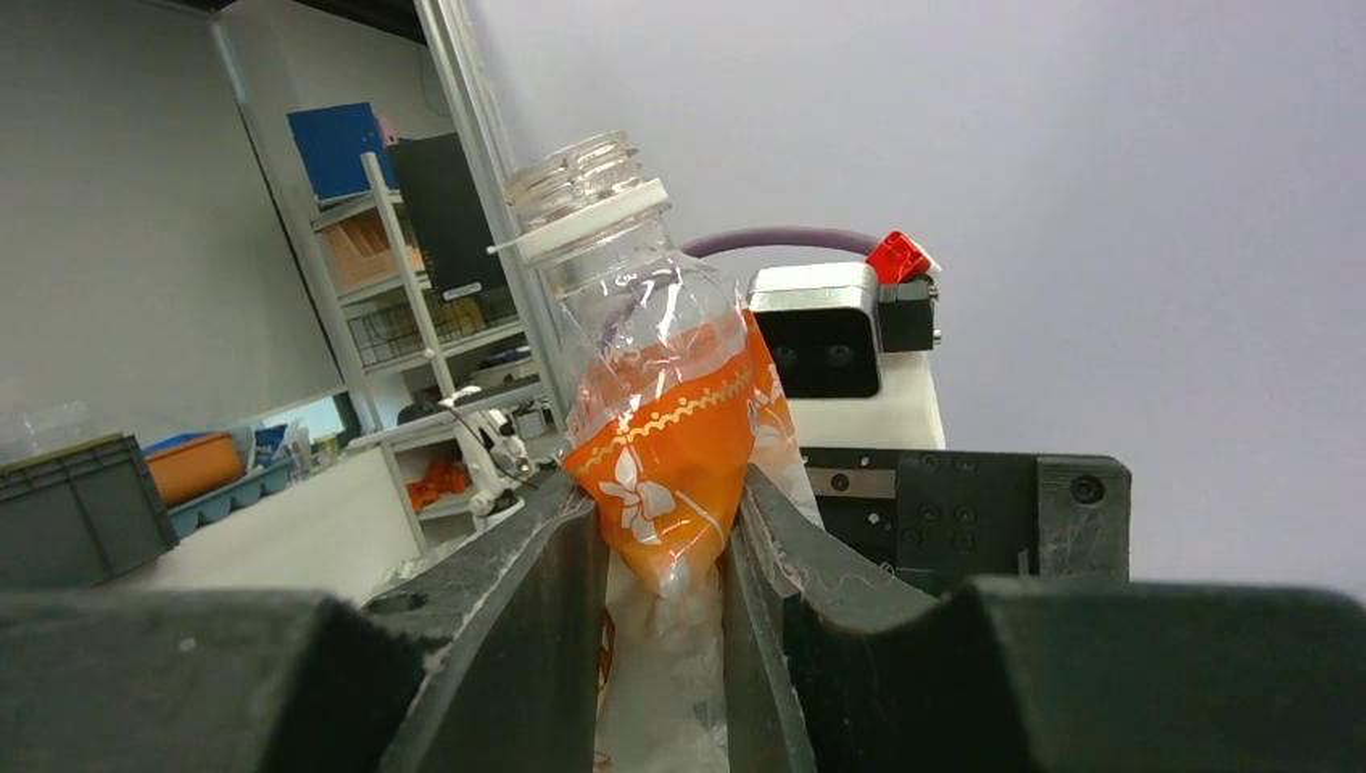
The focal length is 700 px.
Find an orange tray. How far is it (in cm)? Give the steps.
Position in the image: (190, 469)
Endpoints: (187, 444), (206, 492)
Apparent size = √((206 − 187)² + (492 − 444)²) = 52 px
Real size ≈ 16.2 cm
Depth = focal length × real size ÷ apparent size = 700 × 16.2 ÷ 52 = 218.1 cm
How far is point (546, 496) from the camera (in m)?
0.116
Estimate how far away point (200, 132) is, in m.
2.977
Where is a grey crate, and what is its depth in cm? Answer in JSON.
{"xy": [73, 516], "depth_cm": 175.2}
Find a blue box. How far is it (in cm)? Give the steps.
Position in the image: (339, 148)
Endpoints: (331, 106), (353, 195)
Apparent size = √((353 − 331)² + (195 − 106)²) = 92 px
Real size ≈ 38.2 cm
Depth = focal length × real size ÷ apparent size = 700 × 38.2 ÷ 92 = 290.7 cm
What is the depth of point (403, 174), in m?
0.955
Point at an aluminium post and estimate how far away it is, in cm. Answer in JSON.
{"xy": [482, 142], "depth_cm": 73.1}
